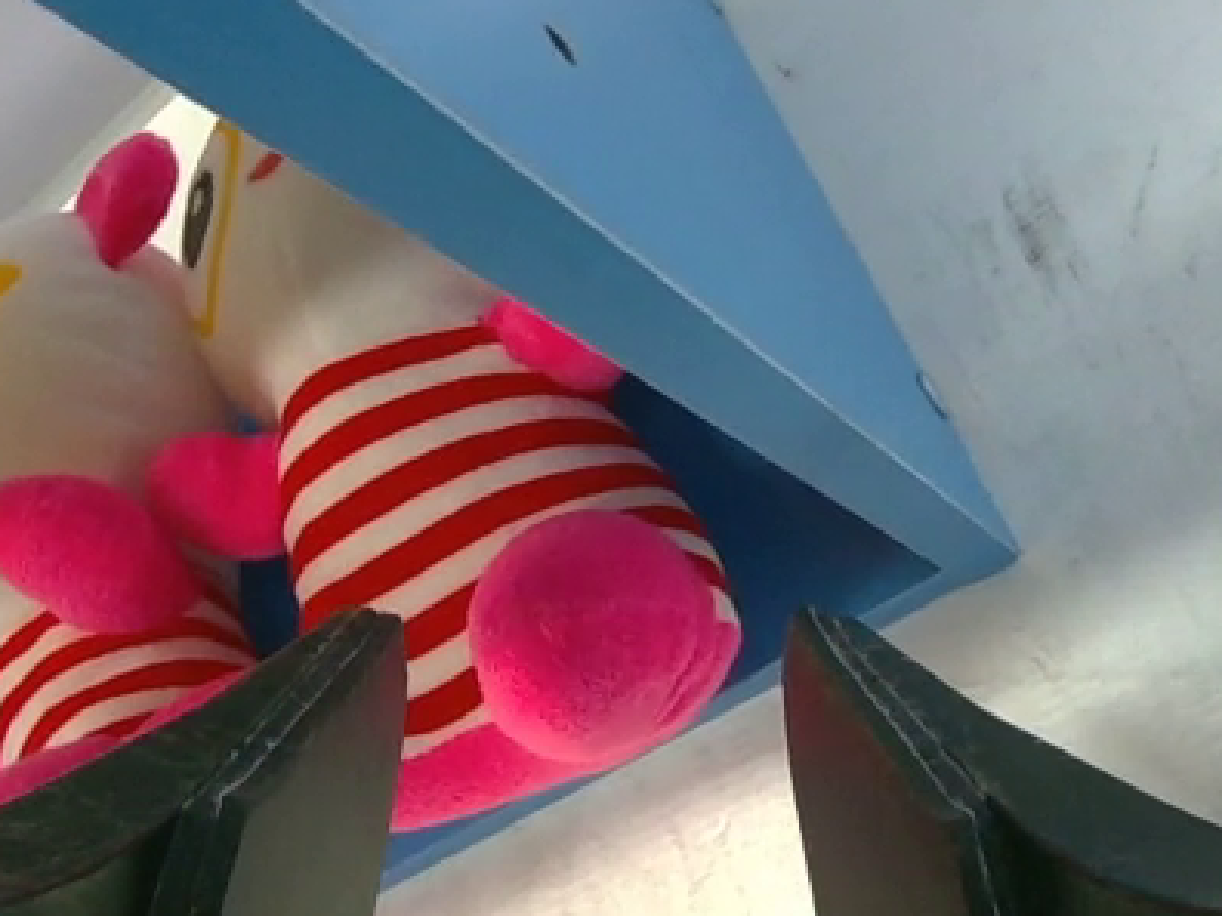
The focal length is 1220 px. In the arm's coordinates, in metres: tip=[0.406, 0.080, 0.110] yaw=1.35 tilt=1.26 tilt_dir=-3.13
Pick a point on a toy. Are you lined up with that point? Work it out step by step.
Toy: at (467, 491)
Going straight down, the gripper lands at: (703, 659)
Error right in the picture ≈ -0.044 m
Error up in the picture ≈ 0.032 m
Picture right, in the arm's axes = (cos(yaw), sin(yaw)) = (cos(1.35), sin(1.35)) = (0.219, 0.976)
Picture up, in the arm's axes = (-sin(yaw), cos(yaw)) = (-0.976, 0.219)
Move = error right × picture right + error up × picture up = -0.044 × (0.219, 0.976) + 0.032 × (-0.976, 0.219) = (-0.041, -0.036) m
New position = tip + move = (0.406, 0.080) + (-0.041, -0.036) = (0.365, 0.044) m
Distance to move = √((-0.041)² + (-0.036)²) = 0.055 m
Lined up (within 0.02 m)? 0.055 ≥ 0.02, so no
